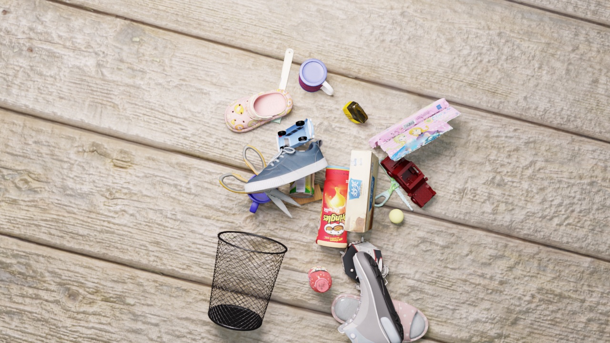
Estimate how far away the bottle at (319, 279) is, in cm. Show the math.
Edges: (319, 266), (319, 292)
True size across the line of sight ≈ 7.0 cm
Apparent size = 292 - 266 = 26 px
Focal length ≈ 440 px
Distance from the camera = focal length × true size / apparent size = 440 × 7.0 / 26 = 118.5 cm
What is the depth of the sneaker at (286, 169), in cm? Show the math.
Edges: (244, 188), (323, 154)
True size across the line of sight ≈ 21.5 cm
Apparent size = √((323 - 244)² + (188 - 154)²) = 86 px
Distance from the camera = focal length × true size / apparent size = 440 × 21.5 / 86 = 110.0 cm
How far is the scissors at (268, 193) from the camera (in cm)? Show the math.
Edges: (242, 153), (300, 205)
True size across the line of sight ≈ 20.2 cm
Apparent size = √((300 - 242)² + (205 - 153)²) = 78 px
Distance from the camera = focal length × true size / apparent size = 440 × 20.2 / 78 = 113.9 cm
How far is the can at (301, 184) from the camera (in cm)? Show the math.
Edges: (290, 185), (314, 185)
True size across the line of sight ≈ 6.5 cm
Apparent size = 314 - 290 = 24 px
Distance from the camera = focal length × true size / apparent size = 440 × 6.5 / 24 = 119.2 cm
